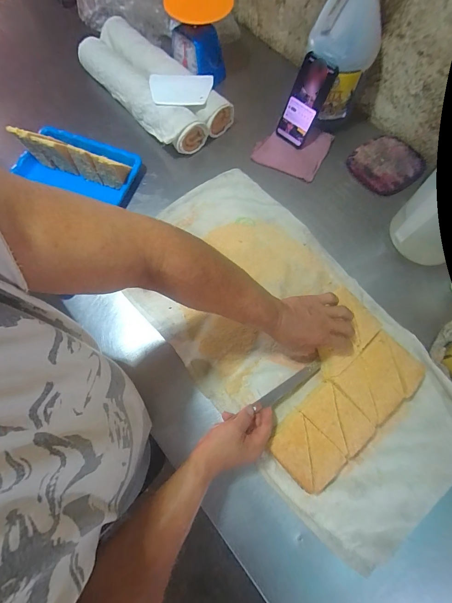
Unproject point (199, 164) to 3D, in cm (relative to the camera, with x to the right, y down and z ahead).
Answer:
(-7.0, -35.5, 73.2)

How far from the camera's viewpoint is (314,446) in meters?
0.48

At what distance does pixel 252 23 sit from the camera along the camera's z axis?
0.81 meters

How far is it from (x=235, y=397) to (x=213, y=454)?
0.13 metres

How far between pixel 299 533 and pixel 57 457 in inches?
18.05

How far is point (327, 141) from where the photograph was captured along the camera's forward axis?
0.71m

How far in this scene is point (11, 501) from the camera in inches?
7.91

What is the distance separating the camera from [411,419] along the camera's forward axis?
1.752 ft

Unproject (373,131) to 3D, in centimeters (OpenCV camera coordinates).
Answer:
(37.5, -43.4, 72.0)

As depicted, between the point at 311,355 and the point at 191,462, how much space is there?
289 millimetres

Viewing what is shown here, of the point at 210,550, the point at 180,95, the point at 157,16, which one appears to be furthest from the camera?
the point at 210,550

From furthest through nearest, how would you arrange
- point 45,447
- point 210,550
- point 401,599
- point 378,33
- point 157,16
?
point 210,550 > point 157,16 > point 378,33 > point 401,599 > point 45,447

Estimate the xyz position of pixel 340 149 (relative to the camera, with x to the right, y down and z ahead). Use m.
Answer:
(0.285, -0.376, 0.701)

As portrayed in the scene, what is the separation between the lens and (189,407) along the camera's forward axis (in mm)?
557

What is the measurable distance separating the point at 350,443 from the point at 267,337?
0.768 ft

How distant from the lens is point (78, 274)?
24.4cm

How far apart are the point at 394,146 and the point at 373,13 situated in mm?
282

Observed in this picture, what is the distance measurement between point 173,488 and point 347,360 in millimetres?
350

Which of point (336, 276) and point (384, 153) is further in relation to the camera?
point (384, 153)

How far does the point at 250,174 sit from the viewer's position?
70.3 cm

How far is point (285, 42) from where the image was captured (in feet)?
2.54

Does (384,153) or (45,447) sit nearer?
(45,447)

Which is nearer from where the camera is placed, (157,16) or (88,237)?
(88,237)
